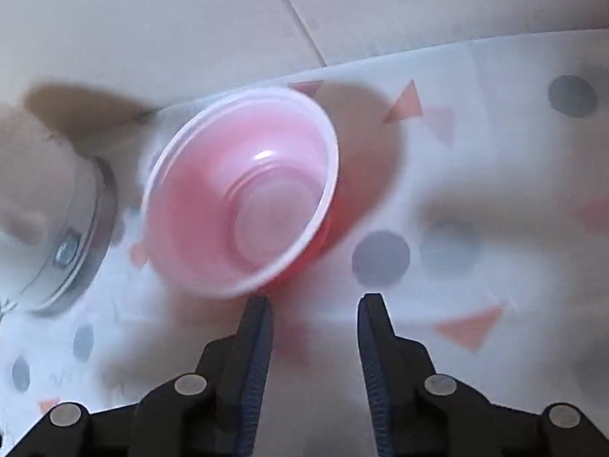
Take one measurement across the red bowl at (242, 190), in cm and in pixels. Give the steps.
True size ≈ 11.6 cm
Opposite edges: (202, 296), (278, 87)
Size in pixels = √((278 − 202)² + (296 − 87)²) = 222 px
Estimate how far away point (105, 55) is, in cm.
27.9
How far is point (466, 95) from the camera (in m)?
0.241
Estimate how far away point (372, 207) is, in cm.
23.7
